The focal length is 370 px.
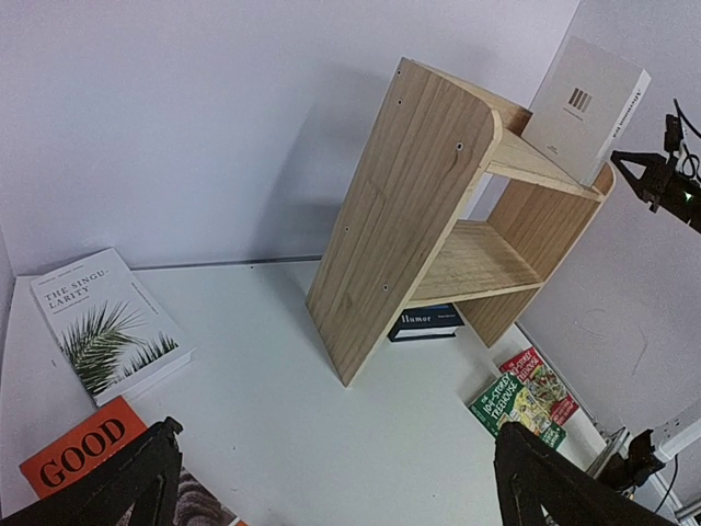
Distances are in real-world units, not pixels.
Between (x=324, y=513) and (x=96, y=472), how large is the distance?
18.49 inches

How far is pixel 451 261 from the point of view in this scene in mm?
608

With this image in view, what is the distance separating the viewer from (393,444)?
1.779ft

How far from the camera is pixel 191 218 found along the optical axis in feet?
2.151

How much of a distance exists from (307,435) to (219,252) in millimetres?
409

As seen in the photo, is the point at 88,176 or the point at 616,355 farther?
the point at 616,355

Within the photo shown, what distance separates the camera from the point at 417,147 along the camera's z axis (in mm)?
437

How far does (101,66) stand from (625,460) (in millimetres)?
1130

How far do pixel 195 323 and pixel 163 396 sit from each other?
15.1 centimetres

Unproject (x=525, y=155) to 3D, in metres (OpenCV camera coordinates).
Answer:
(0.268, -0.148, 0.482)

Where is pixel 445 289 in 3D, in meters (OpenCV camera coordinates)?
(0.154, 0.048, 0.535)

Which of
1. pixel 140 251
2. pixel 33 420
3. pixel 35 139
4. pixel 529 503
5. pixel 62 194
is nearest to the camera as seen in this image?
pixel 529 503

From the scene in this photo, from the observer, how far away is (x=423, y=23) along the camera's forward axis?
1.917 feet

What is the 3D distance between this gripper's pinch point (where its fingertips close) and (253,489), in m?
0.431

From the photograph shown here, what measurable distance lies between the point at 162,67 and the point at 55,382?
1.599 feet

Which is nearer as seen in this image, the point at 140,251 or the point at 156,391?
the point at 156,391

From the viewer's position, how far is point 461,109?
1.228 ft

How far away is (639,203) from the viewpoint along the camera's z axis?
2.127 feet

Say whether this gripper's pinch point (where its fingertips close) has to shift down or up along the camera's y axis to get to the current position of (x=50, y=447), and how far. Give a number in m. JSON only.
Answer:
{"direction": "down", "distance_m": 0.179}

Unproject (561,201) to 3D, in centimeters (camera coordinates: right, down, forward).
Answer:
(42.9, -10.9, 63.3)

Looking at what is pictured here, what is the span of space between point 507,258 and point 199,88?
63.7 centimetres

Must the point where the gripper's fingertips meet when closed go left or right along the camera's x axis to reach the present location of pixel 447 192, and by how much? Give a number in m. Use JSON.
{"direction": "right", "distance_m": 0.120}

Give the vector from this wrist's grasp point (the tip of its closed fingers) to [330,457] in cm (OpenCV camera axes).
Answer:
(-1.5, 24.1, 40.1)

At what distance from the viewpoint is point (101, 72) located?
0.408 meters

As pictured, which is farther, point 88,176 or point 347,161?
point 347,161

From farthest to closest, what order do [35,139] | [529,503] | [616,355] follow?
1. [616,355]
2. [35,139]
3. [529,503]

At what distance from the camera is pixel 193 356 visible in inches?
21.60
